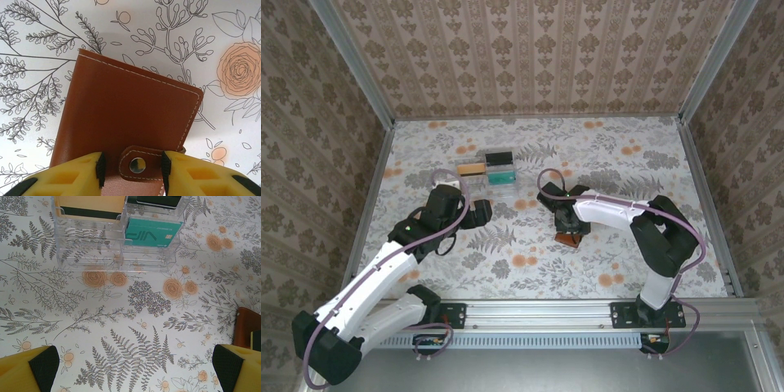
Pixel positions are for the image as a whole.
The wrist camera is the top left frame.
Check the distance from my fingertips to the card holder near (126, 110). I need it in inches. Answer: The gap is 1.2 inches.
